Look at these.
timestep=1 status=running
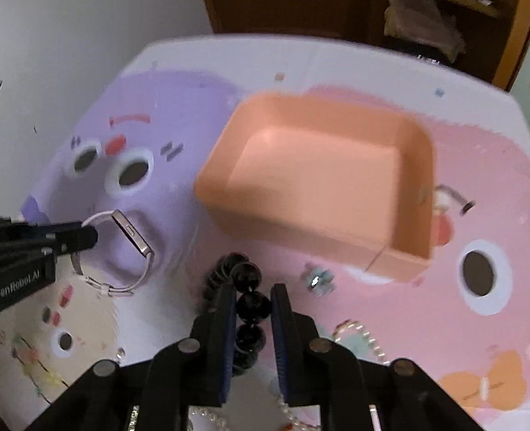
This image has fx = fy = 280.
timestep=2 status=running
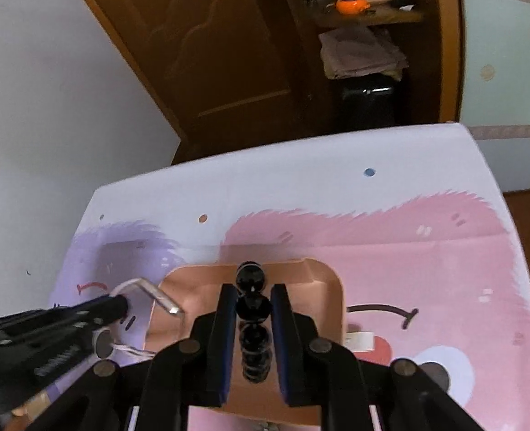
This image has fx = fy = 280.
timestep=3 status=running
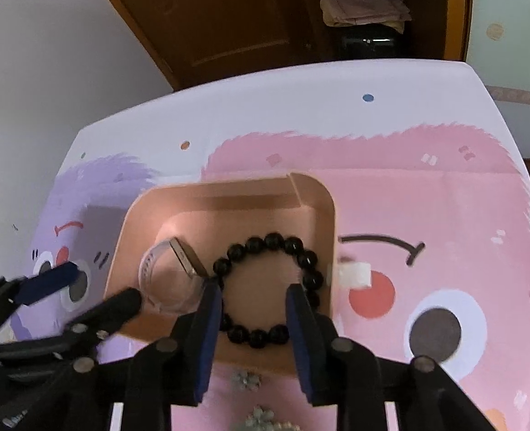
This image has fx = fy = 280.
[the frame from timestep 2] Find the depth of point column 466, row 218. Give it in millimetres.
Roughly 236 mm from the viewpoint.
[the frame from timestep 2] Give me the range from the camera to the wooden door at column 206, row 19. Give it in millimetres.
It's 1023 mm away.
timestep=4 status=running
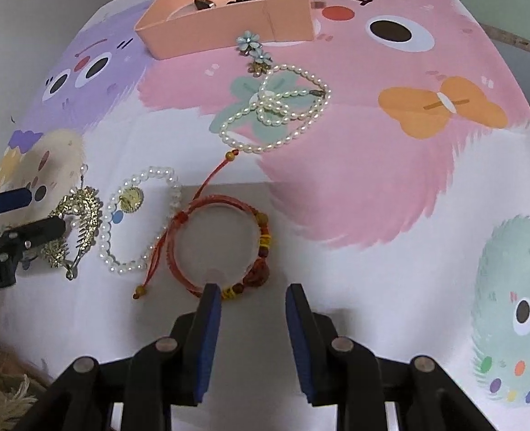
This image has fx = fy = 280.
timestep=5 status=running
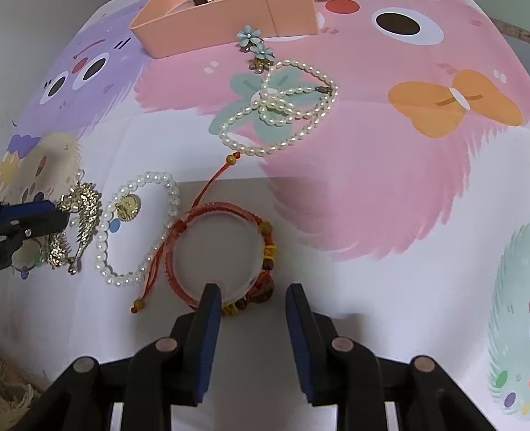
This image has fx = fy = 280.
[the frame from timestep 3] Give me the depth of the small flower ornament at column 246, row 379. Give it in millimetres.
Approximately 179 mm.
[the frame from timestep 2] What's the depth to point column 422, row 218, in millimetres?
It's roughly 257 mm from the lens.
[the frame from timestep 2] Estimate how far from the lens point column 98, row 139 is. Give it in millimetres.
The depth is 1028 mm.
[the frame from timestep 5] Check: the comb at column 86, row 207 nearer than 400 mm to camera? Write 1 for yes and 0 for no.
1
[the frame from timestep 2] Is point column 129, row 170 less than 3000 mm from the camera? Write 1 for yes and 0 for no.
1
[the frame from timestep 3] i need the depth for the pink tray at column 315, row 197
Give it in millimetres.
About 205 mm from the camera.
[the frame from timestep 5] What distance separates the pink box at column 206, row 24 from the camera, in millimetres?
Approximately 199 mm.
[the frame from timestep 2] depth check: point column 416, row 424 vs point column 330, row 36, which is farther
Point column 330, row 36, by depth.
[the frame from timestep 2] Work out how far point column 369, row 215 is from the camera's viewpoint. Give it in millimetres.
The depth is 280 mm.
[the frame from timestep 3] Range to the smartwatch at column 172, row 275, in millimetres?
Estimated at 236 mm.
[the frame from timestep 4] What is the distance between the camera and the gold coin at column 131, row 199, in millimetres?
Around 185 mm.
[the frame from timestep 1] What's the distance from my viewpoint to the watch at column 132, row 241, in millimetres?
About 236 mm from the camera.
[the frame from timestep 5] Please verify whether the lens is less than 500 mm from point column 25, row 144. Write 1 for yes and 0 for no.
1
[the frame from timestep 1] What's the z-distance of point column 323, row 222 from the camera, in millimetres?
225 mm or so.
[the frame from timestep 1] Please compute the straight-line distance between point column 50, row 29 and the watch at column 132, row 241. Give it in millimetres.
roughly 865 mm
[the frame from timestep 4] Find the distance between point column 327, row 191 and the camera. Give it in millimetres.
The camera is 158 mm from point column 327, row 191.
